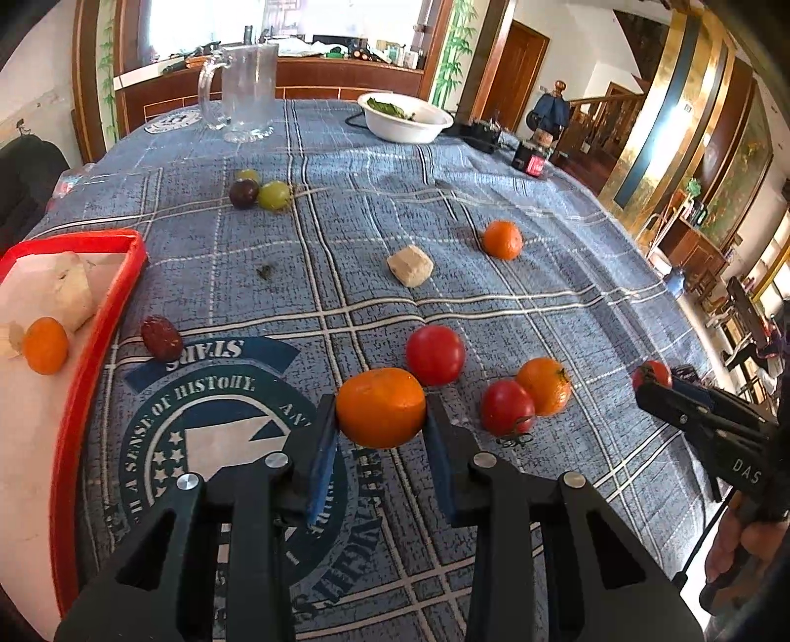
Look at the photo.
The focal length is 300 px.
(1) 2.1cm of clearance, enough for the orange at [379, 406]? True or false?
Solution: False.
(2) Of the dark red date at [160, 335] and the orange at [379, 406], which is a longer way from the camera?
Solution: The dark red date.
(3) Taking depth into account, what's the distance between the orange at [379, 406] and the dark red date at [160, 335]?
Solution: 126mm.
